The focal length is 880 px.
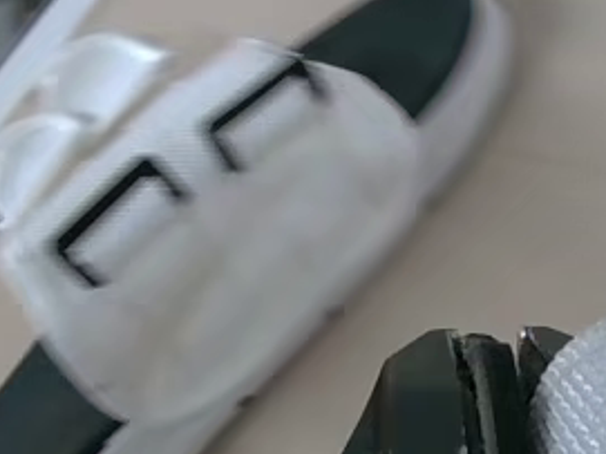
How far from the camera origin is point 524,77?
9.73 inches

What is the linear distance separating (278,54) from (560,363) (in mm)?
171

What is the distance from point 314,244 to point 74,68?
0.16 meters

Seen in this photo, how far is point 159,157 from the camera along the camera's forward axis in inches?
8.29

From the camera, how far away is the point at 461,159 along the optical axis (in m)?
0.24

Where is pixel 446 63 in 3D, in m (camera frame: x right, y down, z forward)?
(0.040, -0.045, 0.241)

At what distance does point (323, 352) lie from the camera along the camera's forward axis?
0.24 metres

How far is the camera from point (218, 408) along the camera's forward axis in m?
0.23

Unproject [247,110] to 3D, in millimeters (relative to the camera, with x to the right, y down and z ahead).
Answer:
(-13, -27, 211)

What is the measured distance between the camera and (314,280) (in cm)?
23.1

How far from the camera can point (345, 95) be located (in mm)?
227

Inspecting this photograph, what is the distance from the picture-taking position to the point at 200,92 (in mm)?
223

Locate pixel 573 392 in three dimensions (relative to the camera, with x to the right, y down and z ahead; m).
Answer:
(0.021, 0.013, 0.064)

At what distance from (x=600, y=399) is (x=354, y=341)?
0.17 m

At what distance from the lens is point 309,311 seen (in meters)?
0.23

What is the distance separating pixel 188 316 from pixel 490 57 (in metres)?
0.11

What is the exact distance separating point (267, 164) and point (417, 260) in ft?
0.16
